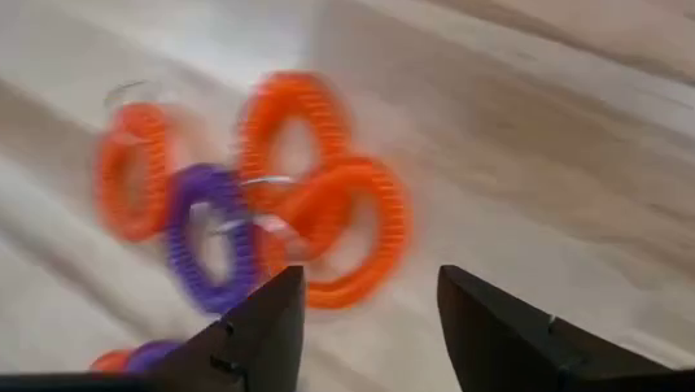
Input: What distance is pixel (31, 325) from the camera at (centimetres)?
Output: 24.8 cm.
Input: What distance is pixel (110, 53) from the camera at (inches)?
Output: 7.1 in.
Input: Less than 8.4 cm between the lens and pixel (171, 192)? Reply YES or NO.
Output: NO.
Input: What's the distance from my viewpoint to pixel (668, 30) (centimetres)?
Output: 11.0 cm.
